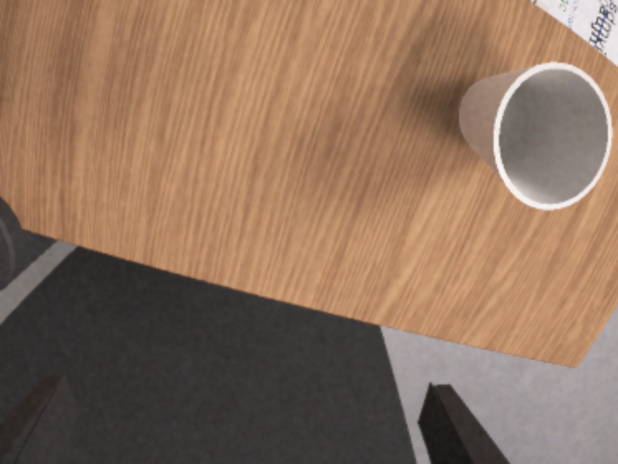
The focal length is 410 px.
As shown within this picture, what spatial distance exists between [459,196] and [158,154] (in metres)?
0.205

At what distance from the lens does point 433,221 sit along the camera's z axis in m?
0.280

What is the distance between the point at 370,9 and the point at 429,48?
0.146 ft

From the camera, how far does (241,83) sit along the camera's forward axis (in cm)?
24.2

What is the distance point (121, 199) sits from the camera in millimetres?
268

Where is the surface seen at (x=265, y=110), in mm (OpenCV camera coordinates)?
(-26, -76, 249)

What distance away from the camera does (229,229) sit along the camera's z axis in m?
0.279

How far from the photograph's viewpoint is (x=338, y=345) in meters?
0.844

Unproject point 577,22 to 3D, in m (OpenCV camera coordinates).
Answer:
(0.189, -0.151, 0.224)

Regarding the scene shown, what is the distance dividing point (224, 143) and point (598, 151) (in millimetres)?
225

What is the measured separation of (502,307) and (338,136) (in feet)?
0.632

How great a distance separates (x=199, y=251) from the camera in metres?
0.284

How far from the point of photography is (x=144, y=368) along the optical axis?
61.1 centimetres

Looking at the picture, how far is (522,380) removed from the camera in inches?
48.68
